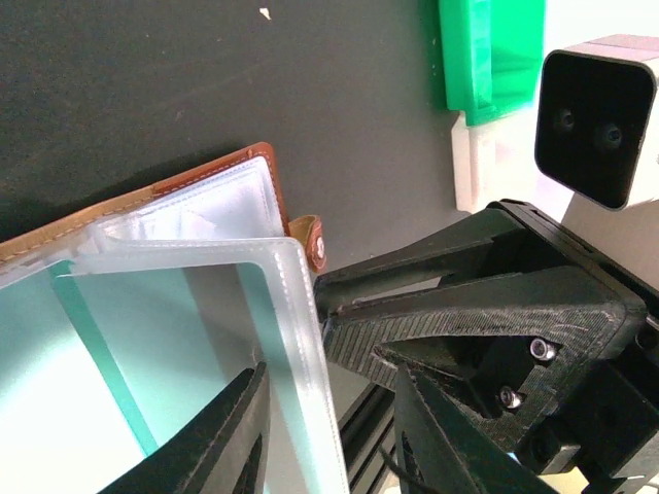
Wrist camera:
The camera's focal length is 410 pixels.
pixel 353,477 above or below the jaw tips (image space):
below
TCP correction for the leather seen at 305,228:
1.3 centimeters left, then 0.4 centimeters up
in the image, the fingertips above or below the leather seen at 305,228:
below
